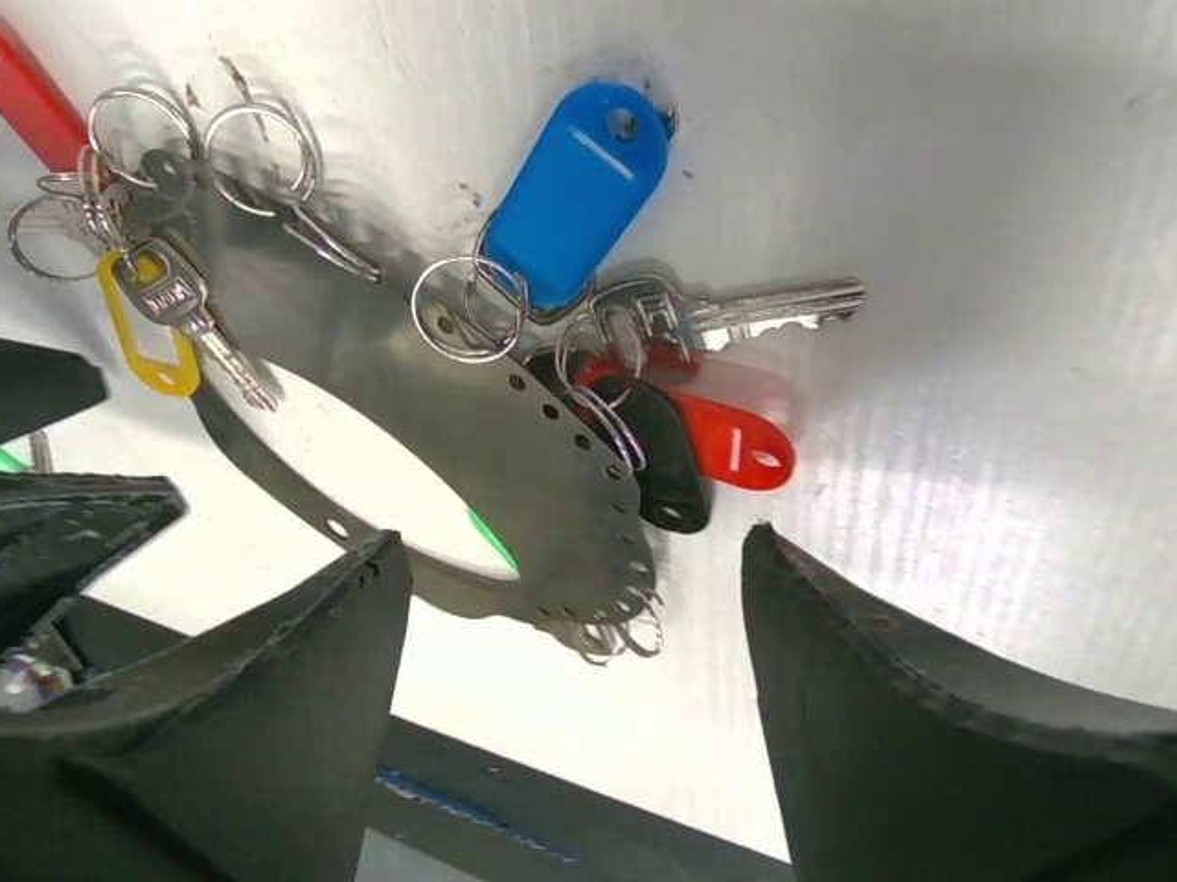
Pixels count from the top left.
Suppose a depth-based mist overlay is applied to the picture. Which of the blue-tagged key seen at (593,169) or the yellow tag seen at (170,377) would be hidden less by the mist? The blue-tagged key.
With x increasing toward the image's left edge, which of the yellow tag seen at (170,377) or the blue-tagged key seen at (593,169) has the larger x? The yellow tag.
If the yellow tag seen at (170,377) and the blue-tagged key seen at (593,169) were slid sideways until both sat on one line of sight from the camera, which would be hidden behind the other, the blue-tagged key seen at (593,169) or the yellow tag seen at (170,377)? The yellow tag.
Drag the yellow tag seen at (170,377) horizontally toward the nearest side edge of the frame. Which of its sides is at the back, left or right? Right.
